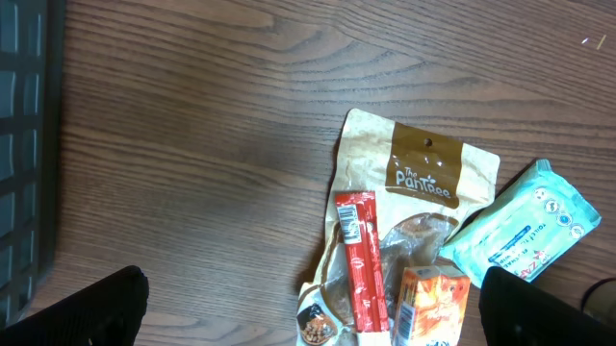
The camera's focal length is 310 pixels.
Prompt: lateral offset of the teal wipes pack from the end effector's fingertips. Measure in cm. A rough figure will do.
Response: right by 22

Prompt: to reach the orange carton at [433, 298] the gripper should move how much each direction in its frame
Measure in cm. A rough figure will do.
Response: right by 10, then down by 13, then forward by 11

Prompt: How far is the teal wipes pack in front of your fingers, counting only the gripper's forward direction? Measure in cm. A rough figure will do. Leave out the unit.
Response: 17

